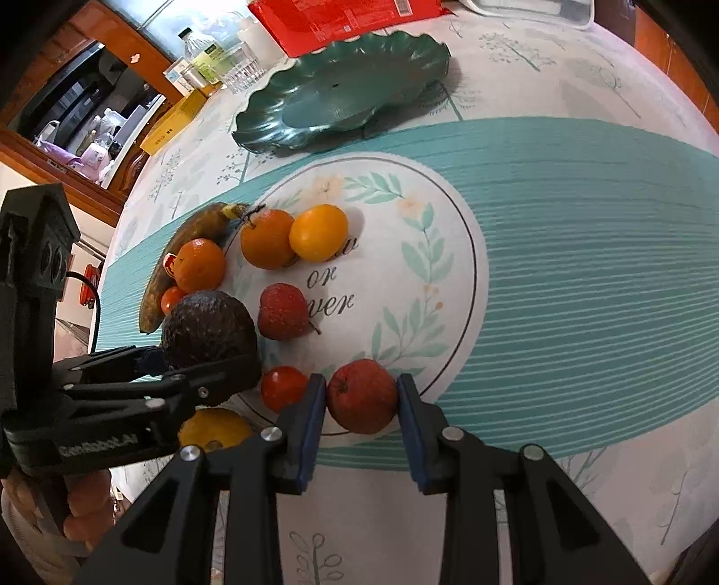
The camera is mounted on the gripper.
Between the teal striped runner at [584, 225] and the yellow box at [175, 122], the one closer to the camera is the teal striped runner.
Looking at the spot at [348, 105] and the small red fruit at [362, 396], the camera sits closer to the small red fruit at [362, 396].
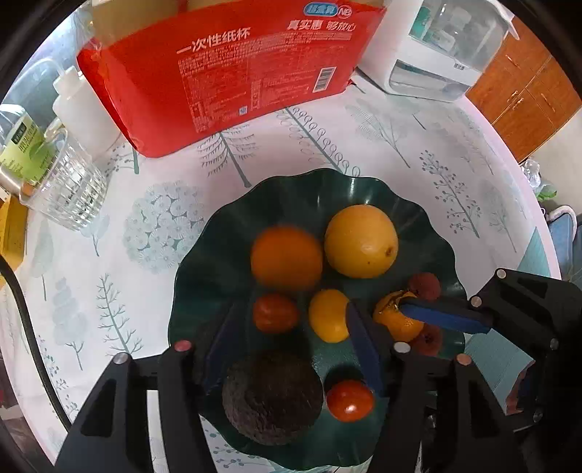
Between the avocado at [273, 398] and the small yellow-orange fruit at [329, 315], the one closer to the camera is the avocado.
Looking at the big yellow citrus at [361, 241] and the dark green wavy plate at [418, 233], the camera sits closer to the big yellow citrus.
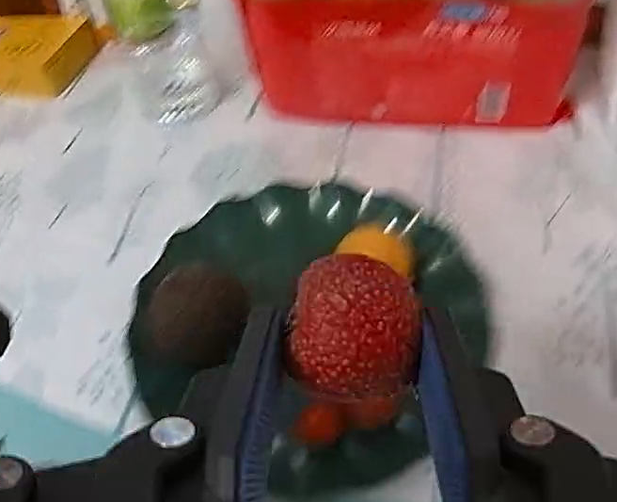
Between the dark brown fruit at [195, 308] and the red bumpy fruit at [353, 325], the one closer to the camera is the red bumpy fruit.
Looking at the spot at [87, 205] and the spot at [103, 14], the camera sits closer to the spot at [87, 205].
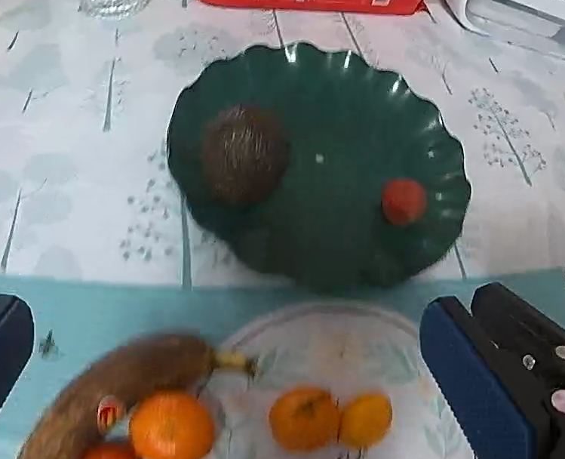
Between the brown banana at [104, 405] and the brown avocado at [244, 154], the one closer to the camera is the brown banana.
Looking at the small red tomato at [402, 199] and the dark green scalloped plate at [345, 103], the camera sits closer to the small red tomato.
